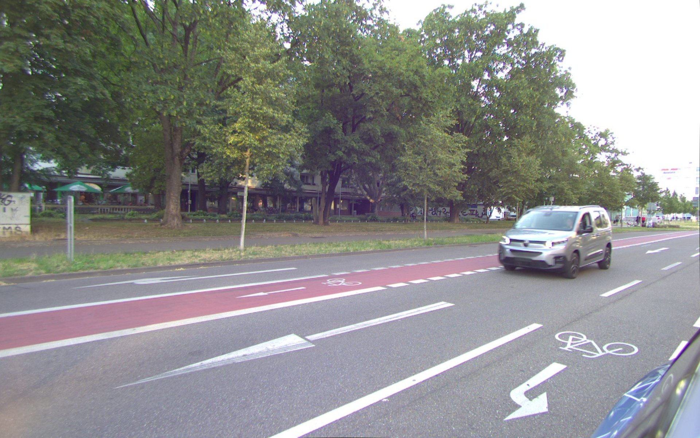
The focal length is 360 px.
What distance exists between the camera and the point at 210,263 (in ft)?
33.6

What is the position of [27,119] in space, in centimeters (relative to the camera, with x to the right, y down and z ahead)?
(-894, -257, 1017)

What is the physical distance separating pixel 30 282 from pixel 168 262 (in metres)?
2.86

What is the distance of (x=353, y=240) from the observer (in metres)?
17.3

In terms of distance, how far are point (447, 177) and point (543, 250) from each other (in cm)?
999

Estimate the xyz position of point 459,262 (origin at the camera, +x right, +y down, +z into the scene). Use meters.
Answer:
(3.61, 1.44, 11.44)

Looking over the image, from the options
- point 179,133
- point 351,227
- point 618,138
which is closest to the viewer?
point 179,133

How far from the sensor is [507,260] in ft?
32.1

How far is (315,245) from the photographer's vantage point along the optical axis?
1501 centimetres

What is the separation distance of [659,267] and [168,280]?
44.6 ft

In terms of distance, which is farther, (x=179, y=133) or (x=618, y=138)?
(x=618, y=138)

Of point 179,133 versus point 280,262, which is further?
point 179,133

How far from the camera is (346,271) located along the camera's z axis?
373 inches

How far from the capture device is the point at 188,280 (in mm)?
7930

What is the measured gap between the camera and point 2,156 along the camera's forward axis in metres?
13.7

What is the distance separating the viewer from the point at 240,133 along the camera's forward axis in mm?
11848

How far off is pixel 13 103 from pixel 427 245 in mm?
15337

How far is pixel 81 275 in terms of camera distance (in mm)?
8359

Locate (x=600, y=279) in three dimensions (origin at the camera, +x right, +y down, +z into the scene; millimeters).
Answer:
(6175, 1493, 8751)

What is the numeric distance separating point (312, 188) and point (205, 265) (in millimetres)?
52885

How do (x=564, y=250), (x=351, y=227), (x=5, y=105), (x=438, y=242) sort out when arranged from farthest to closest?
(x=351, y=227) → (x=438, y=242) → (x=5, y=105) → (x=564, y=250)

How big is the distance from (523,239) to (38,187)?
40.6m
